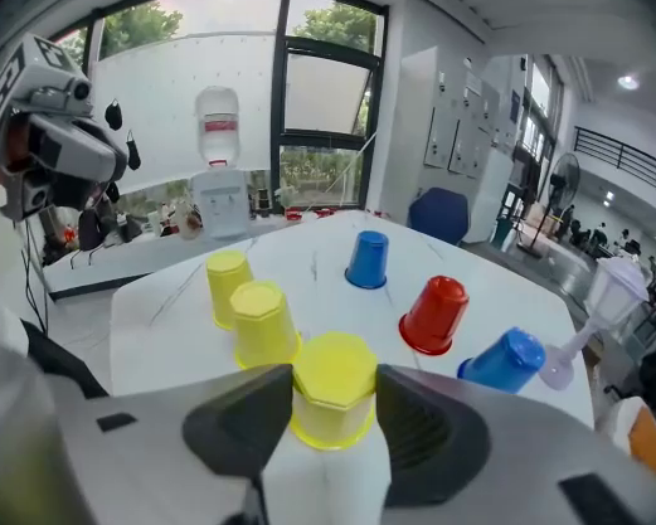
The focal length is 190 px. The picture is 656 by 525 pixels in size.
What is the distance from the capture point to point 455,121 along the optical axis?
1.09 m

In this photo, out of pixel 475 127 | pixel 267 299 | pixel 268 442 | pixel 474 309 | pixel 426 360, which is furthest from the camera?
pixel 475 127

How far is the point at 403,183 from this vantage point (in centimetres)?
141.6

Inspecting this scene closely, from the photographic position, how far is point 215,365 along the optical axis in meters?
0.17

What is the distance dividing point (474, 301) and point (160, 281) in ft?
1.83

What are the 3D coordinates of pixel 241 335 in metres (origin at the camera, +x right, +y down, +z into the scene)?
(-0.075, 0.063, 0.150)

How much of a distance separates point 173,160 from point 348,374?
6.565ft

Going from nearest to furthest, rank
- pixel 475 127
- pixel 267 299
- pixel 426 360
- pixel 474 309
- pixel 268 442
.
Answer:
1. pixel 268 442
2. pixel 267 299
3. pixel 426 360
4. pixel 474 309
5. pixel 475 127

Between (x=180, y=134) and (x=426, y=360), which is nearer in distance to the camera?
(x=426, y=360)

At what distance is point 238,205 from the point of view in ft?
3.65

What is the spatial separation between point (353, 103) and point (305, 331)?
2.07m

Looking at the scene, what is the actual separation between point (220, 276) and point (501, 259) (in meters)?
2.53

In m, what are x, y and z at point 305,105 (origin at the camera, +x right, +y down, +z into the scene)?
(-0.203, -1.378, 1.398)

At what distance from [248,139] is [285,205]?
25.76 inches

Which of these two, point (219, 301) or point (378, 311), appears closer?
point (219, 301)

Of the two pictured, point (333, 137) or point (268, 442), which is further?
point (333, 137)

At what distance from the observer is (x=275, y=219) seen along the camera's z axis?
1.66m

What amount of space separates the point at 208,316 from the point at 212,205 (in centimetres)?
107.8

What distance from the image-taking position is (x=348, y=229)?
51.0 centimetres

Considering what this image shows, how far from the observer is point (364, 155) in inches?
69.68

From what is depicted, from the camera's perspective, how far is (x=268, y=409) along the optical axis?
0.08 m

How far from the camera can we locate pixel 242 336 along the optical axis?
15.0 centimetres

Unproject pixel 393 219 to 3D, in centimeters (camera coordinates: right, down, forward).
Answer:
(57.1, -37.8, 159.4)
